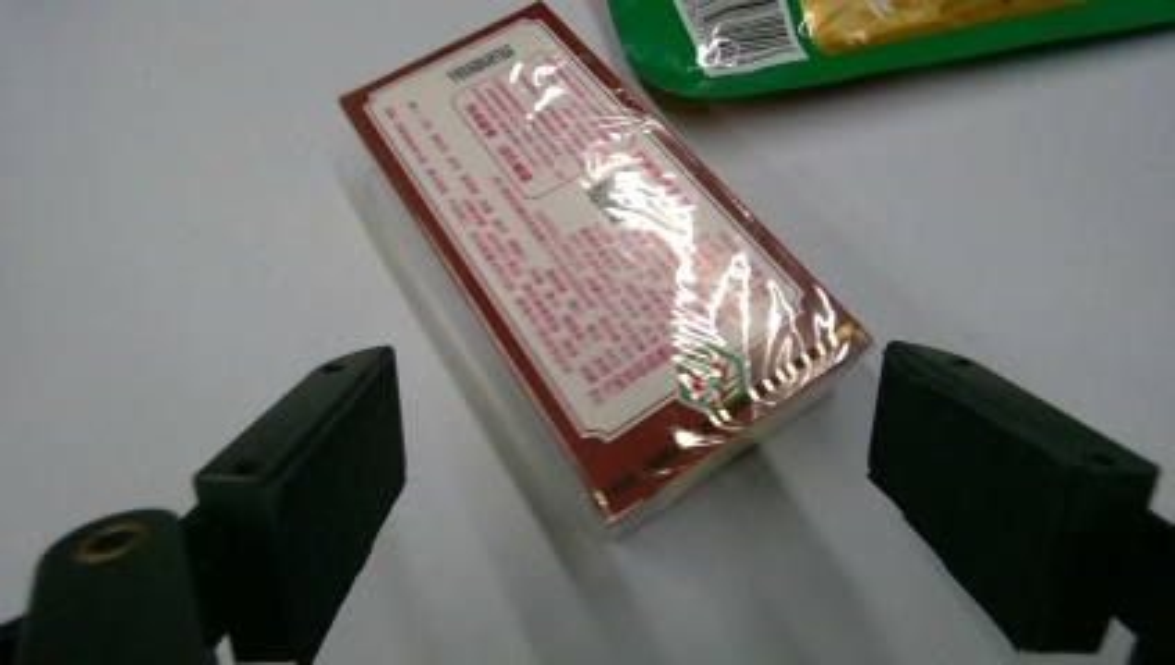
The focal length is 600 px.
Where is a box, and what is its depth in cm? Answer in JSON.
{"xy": [611, 264], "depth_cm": 12.2}
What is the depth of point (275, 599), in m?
0.062
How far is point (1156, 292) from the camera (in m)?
0.138
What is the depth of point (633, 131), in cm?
13.6
